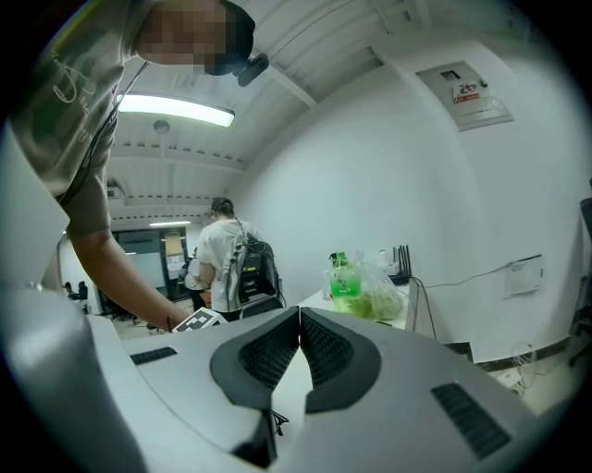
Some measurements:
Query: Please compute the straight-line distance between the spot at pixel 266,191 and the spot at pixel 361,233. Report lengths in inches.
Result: About 59.1 in, straight-line.
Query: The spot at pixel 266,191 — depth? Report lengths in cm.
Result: About 202.8 cm from the camera.
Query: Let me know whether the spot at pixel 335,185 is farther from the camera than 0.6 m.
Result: Yes.
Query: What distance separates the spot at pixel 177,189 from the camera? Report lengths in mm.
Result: It's 2662 mm away.
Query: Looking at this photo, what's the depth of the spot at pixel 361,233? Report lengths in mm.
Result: Estimated at 1153 mm.
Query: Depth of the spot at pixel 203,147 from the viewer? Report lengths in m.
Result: Looks like 1.795 m.
